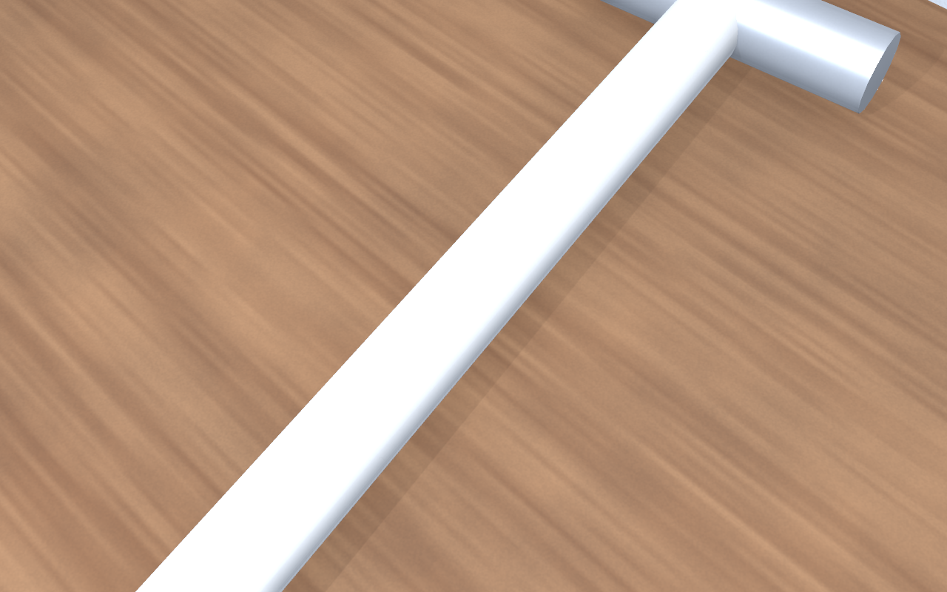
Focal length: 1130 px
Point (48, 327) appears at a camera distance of three hundred sixteen millimetres.
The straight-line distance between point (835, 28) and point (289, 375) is one hundred ninety-five millimetres.
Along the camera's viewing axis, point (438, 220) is three hundred thirty-six millimetres out.
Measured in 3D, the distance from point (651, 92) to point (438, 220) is seventy-three millimetres.
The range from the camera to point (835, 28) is three hundred forty-five millimetres.
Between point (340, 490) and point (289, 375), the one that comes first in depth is point (340, 490).
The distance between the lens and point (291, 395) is three hundred two millimetres.
